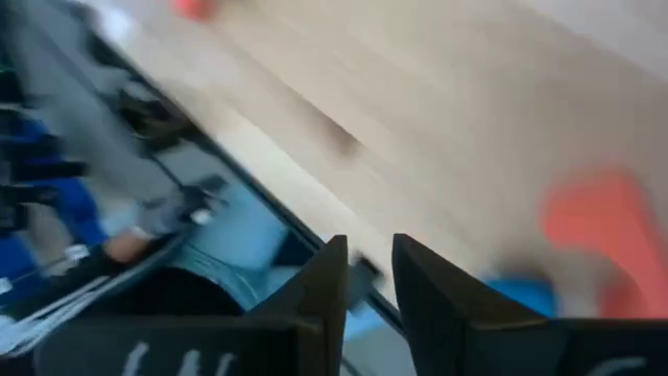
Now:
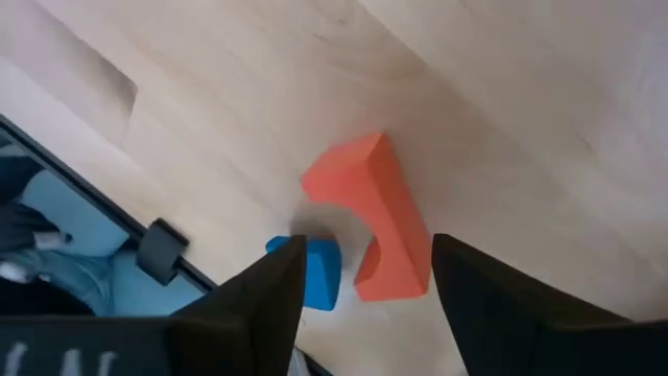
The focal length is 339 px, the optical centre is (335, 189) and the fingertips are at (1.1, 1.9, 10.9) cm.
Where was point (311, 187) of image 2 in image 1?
[554, 233]
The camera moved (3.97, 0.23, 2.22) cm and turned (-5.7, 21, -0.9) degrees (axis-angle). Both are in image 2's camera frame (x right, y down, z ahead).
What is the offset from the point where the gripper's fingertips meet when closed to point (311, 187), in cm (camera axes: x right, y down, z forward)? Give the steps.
In image 1: (554, 233)
Lens distortion: small
With the camera's turn undone = (554, 233) rotated by (5.7, -21, 0.9) degrees = (405, 197)
Disparity in x = 405 - 311 = 94 px
Pixels from centre = 405 - 335 = 70 px
Depth = (focal length * move right - pixels from centre * move ahead) / disparity = (339 * 3.97 - 70 * 2.22) / 94 = (1345.83 - 155.4) / 94 = 1190.43 / 94 = 12.7 cm
Right of the camera = (x - centre x) * depth / focal length = (311 - 335) * 12.7 / 339 = -0.9 cm
Down from the camera = (y - centre y) * depth / focal length = (187 - 189) * 12.7 / 339 = -0.1 cm
From the fingertips = (right, down, depth) - fingertips = (-0.9, -0.1, 12.7) - (1.1, 1.9, 10.9) = (-2.0, -2.0, 1.8) cm
Would the fingertips close on that exact spot? no
